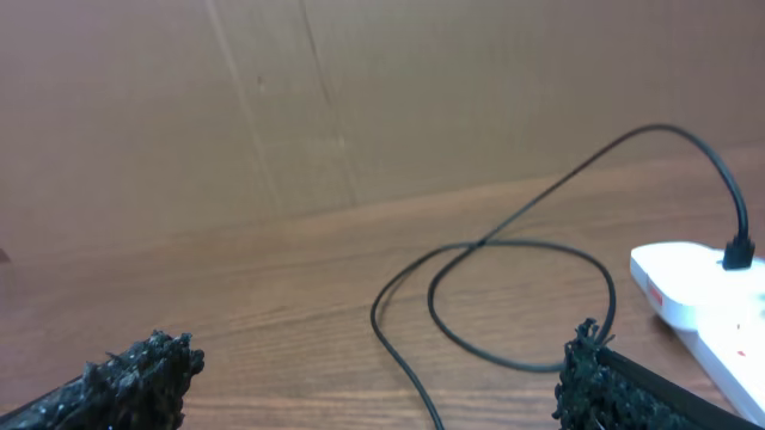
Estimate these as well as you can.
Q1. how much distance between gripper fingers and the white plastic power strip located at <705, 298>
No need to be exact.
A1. About 27cm.

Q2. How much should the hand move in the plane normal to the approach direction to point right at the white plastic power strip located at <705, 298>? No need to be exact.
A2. Right: 21cm / down: 8cm.

